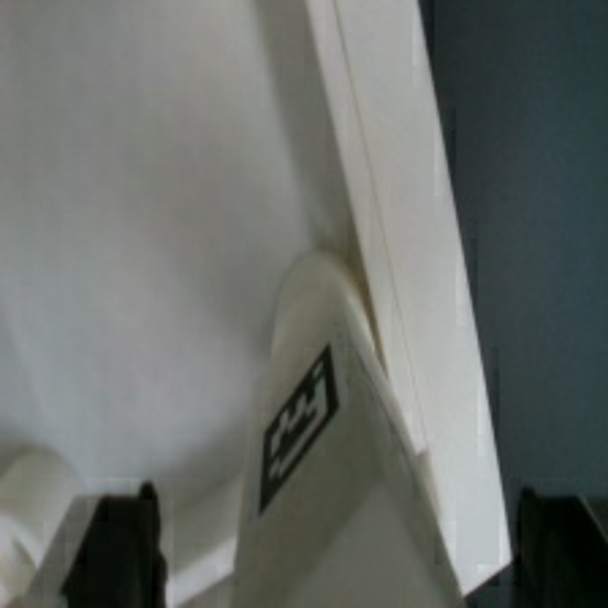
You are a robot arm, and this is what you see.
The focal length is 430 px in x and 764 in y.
(1) Tell me the distance from the viewpoint to the point at [427, 381].
Solution: 13.5 centimeters
(2) Which is nearest the camera out of the point at [397, 234] and the point at [169, 354]?
Solution: the point at [397, 234]
(3) I'm trying to tell which is farther from the camera, the point at [400, 441] or the point at [495, 430].
Solution: the point at [495, 430]
(4) Depth of the point at [223, 503] from the viewer?
Solution: 16.8 centimeters
(5) Depth to the point at [109, 335], please.
Solution: 15.9 centimeters
(6) What distance separates the point at [427, 381] from the point at [397, 234]?
Solution: 2.9 centimeters
(7) Estimate how far the point at [495, 430] lies from the point at [109, 335] in the physical scene.
Solution: 14.9 centimeters
